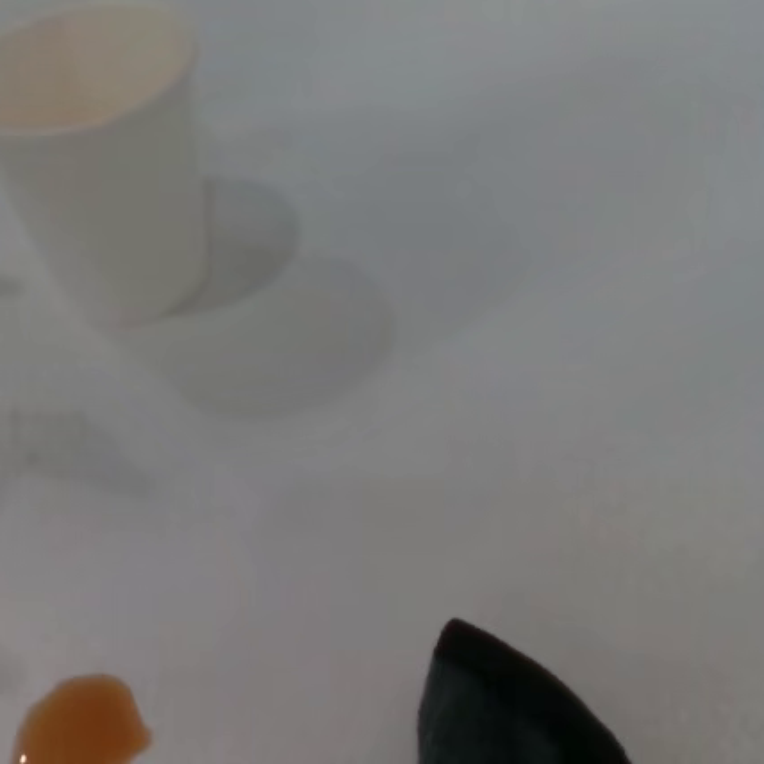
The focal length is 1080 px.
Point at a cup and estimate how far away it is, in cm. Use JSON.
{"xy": [75, 102], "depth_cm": 34.4}
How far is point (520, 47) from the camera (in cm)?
44.0
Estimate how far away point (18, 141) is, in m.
0.30
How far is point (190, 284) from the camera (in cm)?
36.1
